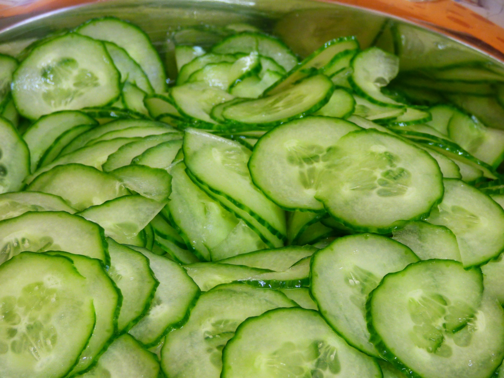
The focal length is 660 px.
The z-distance from the camera to the thin cucumber slice seen at (383, 190) is 240 mm.
The surface at (209, 125) sits 276 mm from the camera.
The surface at (42, 204) is at a depth of 242 mm.
The vector from the surface at (209, 125) to the thin cucumber slice seen at (383, 190) has a length of 80 mm.
